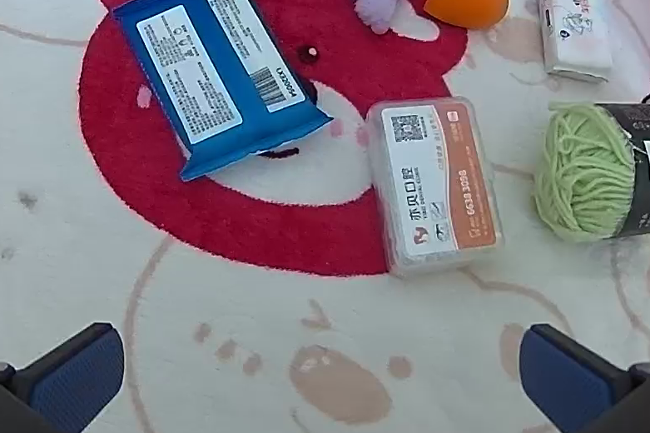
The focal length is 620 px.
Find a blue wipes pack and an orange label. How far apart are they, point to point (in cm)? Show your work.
Blue wipes pack: at (219, 67), depth ≈ 33.7 cm
Orange label: at (433, 184), depth ≈ 31.4 cm
Offset across the image ≈ 13.0 cm
Depth offset = 33.7 − 31.4 = 2.3 cm
Distance = √(offset across the image² + depth offset²) = √(13.0² + 2.3²) = 13.2 cm
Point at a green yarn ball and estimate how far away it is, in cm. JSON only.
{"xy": [635, 169], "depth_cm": 28.2}
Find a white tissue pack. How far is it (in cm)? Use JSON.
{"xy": [574, 22], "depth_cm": 37.7}
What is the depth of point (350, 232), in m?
0.328
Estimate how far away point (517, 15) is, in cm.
39.7
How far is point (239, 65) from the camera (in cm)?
33.8
